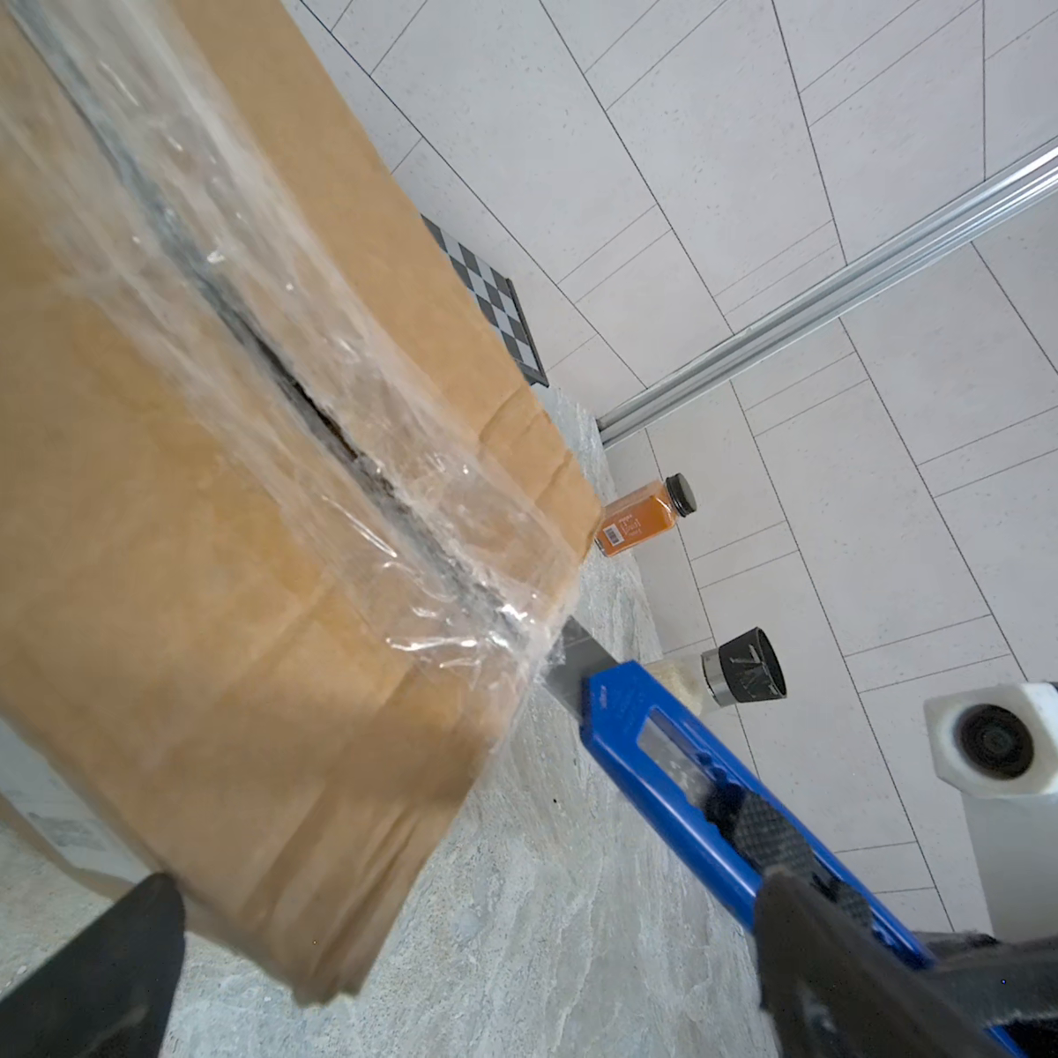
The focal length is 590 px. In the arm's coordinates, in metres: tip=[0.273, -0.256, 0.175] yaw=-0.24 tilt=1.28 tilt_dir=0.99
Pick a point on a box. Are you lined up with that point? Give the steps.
Box: pixel (80, 365)
Spot straight below the gripper: (390, 919)
Offset right in the picture: about -0.077 m
Offset up in the picture: about 0.062 m
Picture right, in the arm's axes = (cos(yaw), sin(yaw)) = (cos(-0.24), sin(-0.24)) = (0.971, -0.238)
Picture up, in the arm's axes = (-sin(yaw), cos(yaw)) = (0.238, 0.971)
Move = offset right * picture right + offset up * picture up = -0.077 * (0.971, -0.238) + 0.062 * (0.238, 0.971) = (-0.060, 0.079) m
Target = tip + move = (0.273, -0.256) + (-0.060, 0.079) = (0.213, -0.177) m
Length of the move = sqrt((-0.060)^2 + 0.079^2) = 0.099 m
Lined up (within 0.02 m)? 0.099 >= 0.02, so no
